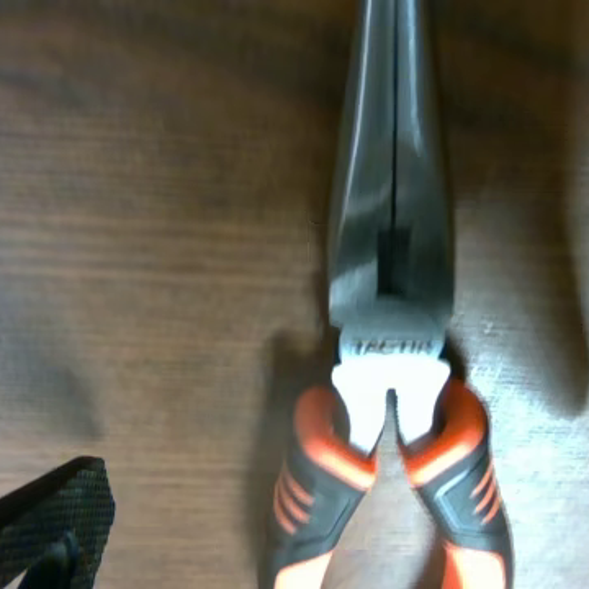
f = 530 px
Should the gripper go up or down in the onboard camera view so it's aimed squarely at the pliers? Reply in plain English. Up, as the camera sees it.
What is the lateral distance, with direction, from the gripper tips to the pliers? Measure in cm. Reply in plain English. Maybe 0.4 centimeters right.
